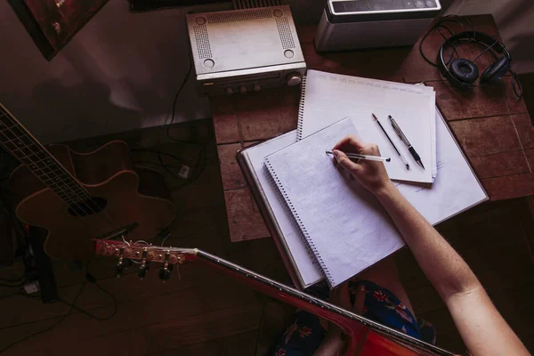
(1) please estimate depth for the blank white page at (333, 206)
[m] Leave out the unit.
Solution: 1.15
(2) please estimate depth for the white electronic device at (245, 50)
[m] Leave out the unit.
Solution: 1.18
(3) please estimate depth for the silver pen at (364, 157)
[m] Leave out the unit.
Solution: 1.15
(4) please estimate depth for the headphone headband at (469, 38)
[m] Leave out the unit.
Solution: 1.34
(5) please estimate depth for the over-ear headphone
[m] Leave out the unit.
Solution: 1.29
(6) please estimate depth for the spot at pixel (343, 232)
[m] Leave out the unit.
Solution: 1.14
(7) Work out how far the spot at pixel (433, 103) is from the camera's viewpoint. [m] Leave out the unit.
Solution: 1.26
